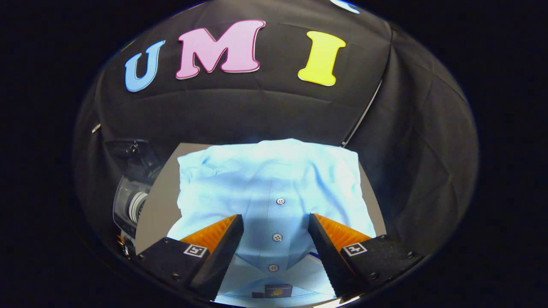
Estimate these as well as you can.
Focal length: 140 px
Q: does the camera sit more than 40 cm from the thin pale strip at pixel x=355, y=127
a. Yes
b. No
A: a. Yes
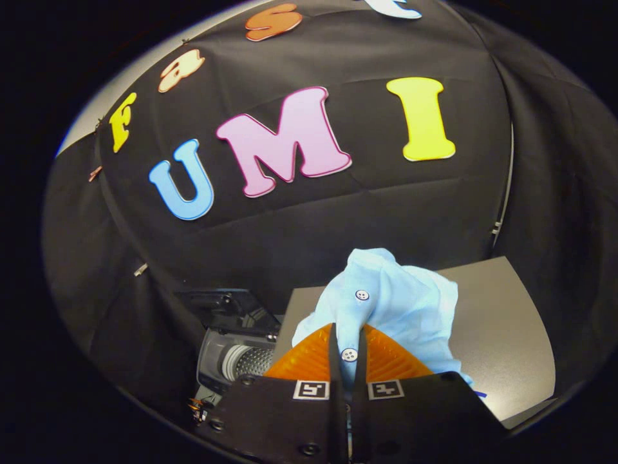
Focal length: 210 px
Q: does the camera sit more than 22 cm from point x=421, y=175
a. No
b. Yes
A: b. Yes
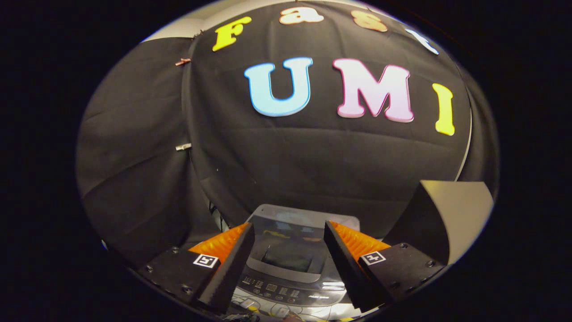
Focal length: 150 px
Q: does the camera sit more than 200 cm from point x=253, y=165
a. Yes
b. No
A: b. No
